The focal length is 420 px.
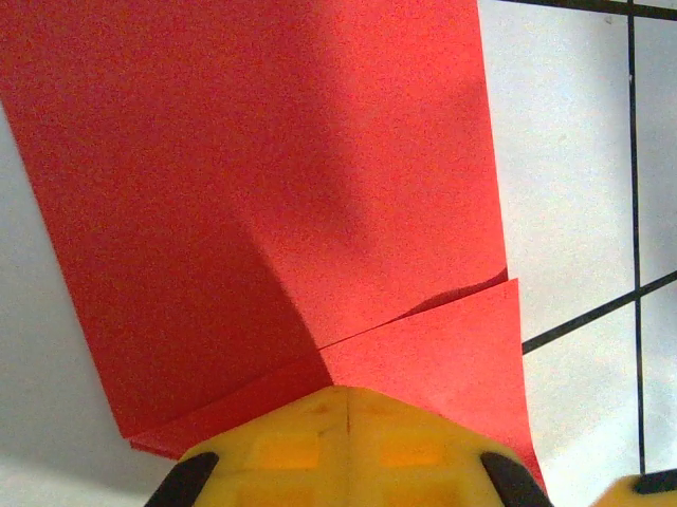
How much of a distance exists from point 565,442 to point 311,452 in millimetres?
111

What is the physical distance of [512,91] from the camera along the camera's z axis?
4.53 inches

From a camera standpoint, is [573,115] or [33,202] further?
[573,115]

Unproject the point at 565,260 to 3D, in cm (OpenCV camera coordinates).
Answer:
(7.3, 0.1, 13.3)

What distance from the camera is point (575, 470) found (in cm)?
14.6

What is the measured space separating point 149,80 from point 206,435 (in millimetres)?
66

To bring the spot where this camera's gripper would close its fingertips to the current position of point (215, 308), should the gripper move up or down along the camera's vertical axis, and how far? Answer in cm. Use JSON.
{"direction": "up", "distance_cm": 2.4}

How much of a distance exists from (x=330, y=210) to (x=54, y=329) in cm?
5.4

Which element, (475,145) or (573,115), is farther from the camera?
(573,115)

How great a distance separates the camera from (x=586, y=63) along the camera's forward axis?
0.13 m

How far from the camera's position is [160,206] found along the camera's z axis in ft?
0.24

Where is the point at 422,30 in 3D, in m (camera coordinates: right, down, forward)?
(0.020, -0.053, 0.097)

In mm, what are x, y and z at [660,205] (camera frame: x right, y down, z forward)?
(125, -20, 160)

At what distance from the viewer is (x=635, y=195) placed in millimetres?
150

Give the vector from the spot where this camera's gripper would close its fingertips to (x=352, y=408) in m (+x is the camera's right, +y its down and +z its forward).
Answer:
(0.002, -0.005, -0.015)

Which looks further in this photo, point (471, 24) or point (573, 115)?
point (573, 115)

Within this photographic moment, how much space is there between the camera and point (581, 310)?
0.457 feet

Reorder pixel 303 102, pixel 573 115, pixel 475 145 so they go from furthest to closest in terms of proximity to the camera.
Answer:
pixel 573 115 → pixel 475 145 → pixel 303 102

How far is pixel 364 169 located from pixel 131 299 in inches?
2.12

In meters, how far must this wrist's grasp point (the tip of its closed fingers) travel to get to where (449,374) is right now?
0.03

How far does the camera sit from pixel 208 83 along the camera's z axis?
0.249ft

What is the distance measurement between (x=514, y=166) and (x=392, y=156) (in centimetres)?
4.3

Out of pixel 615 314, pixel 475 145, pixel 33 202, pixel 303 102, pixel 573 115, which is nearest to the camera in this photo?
pixel 33 202

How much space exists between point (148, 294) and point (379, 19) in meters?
0.07

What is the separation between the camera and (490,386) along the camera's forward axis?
0.391 ft

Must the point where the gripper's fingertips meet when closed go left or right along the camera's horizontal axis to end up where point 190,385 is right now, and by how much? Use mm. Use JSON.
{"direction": "left", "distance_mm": 29}

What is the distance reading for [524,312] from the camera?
125mm
